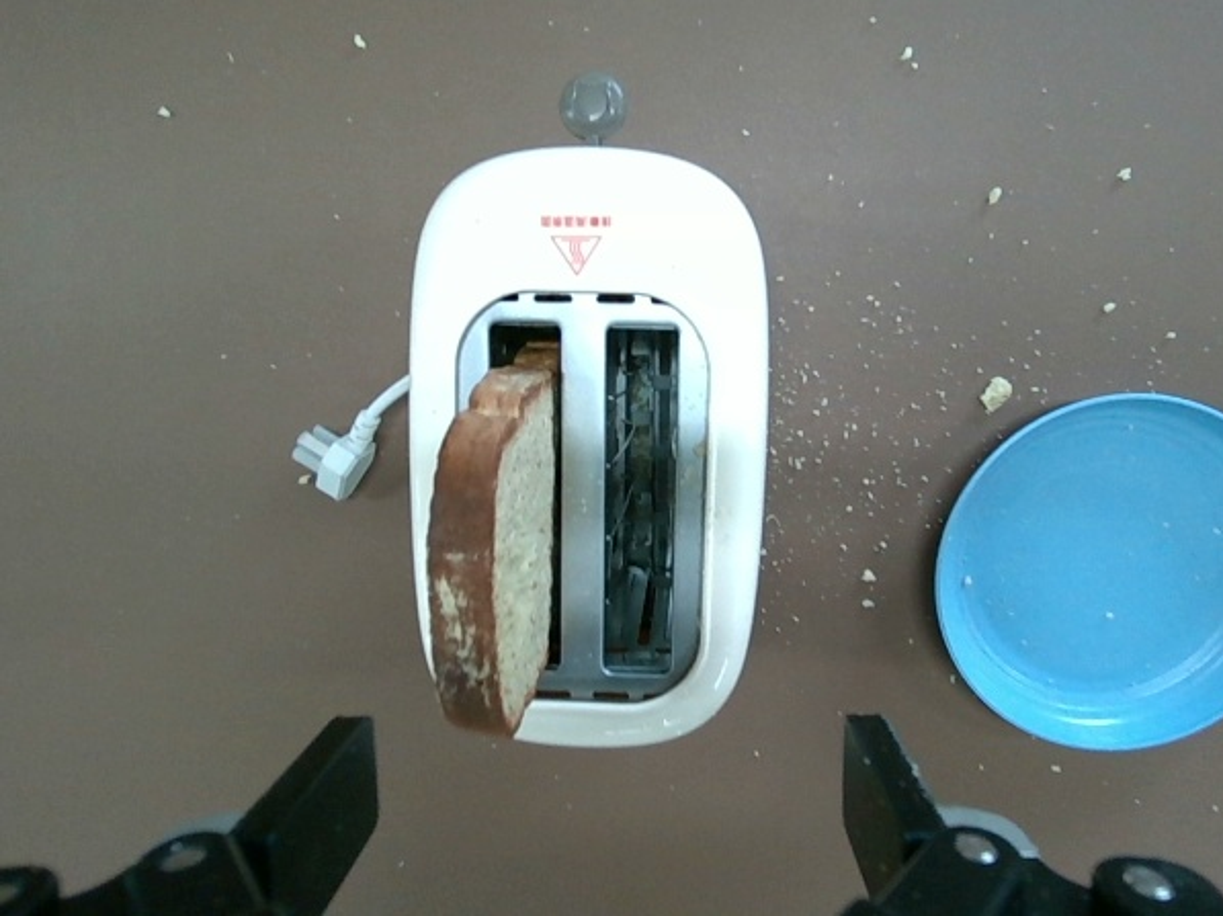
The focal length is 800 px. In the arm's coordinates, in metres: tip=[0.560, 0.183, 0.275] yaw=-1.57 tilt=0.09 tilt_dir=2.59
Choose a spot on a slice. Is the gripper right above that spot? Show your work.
Slice: at (494, 494)
Going straight down, the gripper lands at: (653, 535)
Offset right in the picture ≈ -0.037 m
Offset up in the picture ≈ 0.037 m
Picture right, in the arm's axes = (cos(yaw), sin(yaw)) = (cos(-1.57), sin(-1.57)) = (0.001, -1.000)
Picture up, in the arm's axes = (-sin(yaw), cos(yaw)) = (1.000, 0.001)
Move = offset right * picture right + offset up * picture up = -0.037 * (0.001, -1.000) + 0.037 * (1.000, 0.001) = (0.037, 0.037) m
Target = tip + move = (0.560, 0.183) + (0.037, 0.037) = (0.597, 0.220) m
Length of the move = sqrt(0.037^2 + 0.037^2) = 0.052 m
Lined up (within 0.02 m)? 0.052 >= 0.02, so no
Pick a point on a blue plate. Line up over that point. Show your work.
Blue plate: at (1127, 548)
Going straight down, the gripper lands at: (653, 535)
Offset right in the picture ≈ 0.253 m
Offset up in the picture ≈ -0.051 m
Picture right, in the arm's axes = (cos(yaw), sin(yaw)) = (cos(-1.57), sin(-1.57)) = (0.001, -1.000)
Picture up, in the arm's axes = (-sin(yaw), cos(yaw)) = (1.000, 0.001)
Move = offset right * picture right + offset up * picture up = 0.253 * (0.001, -1.000) + (-0.051) * (1.000, 0.001) = (-0.051, -0.253) m
Target = tip + move = (0.560, 0.183) + (-0.051, -0.253) = (0.509, -0.070) m
Length of the move = sqrt((-0.051)^2 + (-0.253)^2) = 0.258 m
Lined up to begin with (within 0.02 m)? 0.258 >= 0.02, so no
